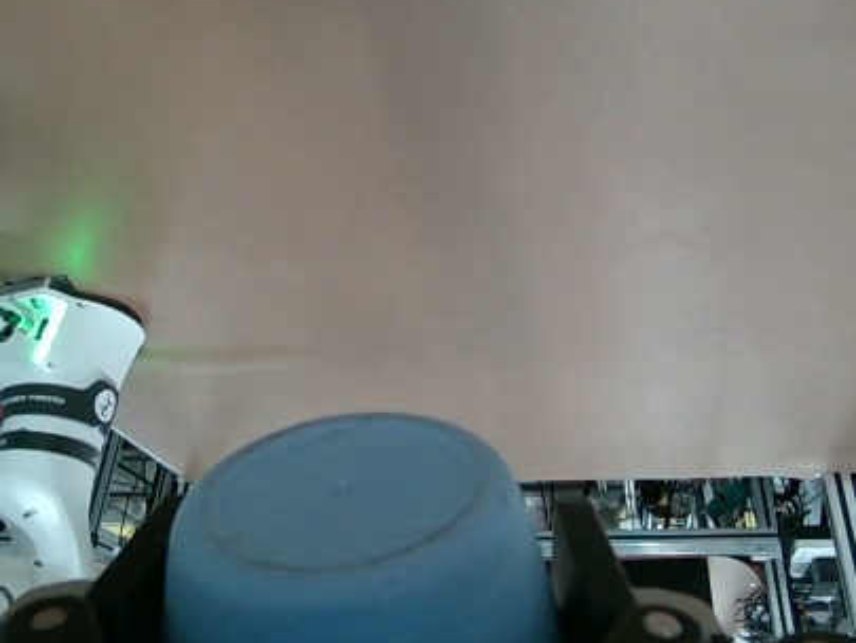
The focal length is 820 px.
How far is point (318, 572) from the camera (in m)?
0.111
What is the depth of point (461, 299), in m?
0.918
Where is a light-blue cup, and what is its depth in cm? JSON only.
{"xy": [360, 601], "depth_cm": 10.7}
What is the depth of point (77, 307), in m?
0.950
